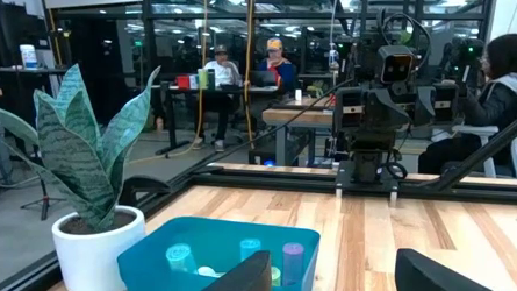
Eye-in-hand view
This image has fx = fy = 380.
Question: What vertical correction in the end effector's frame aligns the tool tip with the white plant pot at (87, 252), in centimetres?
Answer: Move 12.7 centimetres down.

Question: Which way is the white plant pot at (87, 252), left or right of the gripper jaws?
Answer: Pretty sure it's left.

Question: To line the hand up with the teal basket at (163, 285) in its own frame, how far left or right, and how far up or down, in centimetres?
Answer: It's 14.3 centimetres to the left and 13.9 centimetres down.

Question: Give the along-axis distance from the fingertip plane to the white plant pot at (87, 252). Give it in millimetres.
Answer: It's 251 millimetres.

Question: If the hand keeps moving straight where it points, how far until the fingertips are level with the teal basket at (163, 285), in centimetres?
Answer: I'd say 20.8 centimetres.

